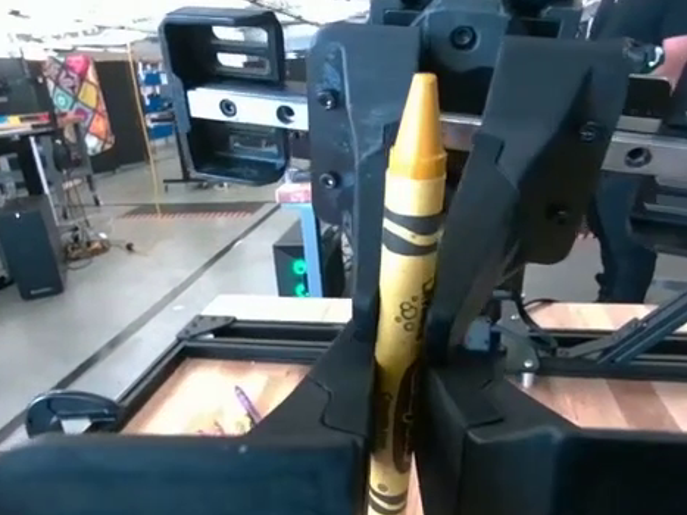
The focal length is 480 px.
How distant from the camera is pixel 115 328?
260.1cm

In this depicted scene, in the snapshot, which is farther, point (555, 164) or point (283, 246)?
point (283, 246)

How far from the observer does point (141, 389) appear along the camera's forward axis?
0.531m

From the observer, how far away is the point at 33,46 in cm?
473.1

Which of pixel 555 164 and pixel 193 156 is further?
pixel 193 156

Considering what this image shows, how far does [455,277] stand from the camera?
81 mm

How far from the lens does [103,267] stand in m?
3.535

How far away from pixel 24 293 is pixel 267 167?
11.777 feet

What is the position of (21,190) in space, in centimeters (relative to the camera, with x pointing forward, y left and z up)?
(374.9, 255.6, 53.1)

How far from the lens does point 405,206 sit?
71 mm

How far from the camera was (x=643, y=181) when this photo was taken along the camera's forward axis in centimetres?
14.0

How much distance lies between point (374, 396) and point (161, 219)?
16.253 feet

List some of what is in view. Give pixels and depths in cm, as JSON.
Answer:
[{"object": "yellow crayon", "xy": [397, 287], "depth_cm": 7.7}]

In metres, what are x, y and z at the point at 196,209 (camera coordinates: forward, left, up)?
(4.956, 1.528, 0.496)

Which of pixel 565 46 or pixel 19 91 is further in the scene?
pixel 19 91

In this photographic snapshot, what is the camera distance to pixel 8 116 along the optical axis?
11.929 feet

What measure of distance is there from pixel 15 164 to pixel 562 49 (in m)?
4.508

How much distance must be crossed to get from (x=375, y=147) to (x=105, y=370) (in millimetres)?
2452
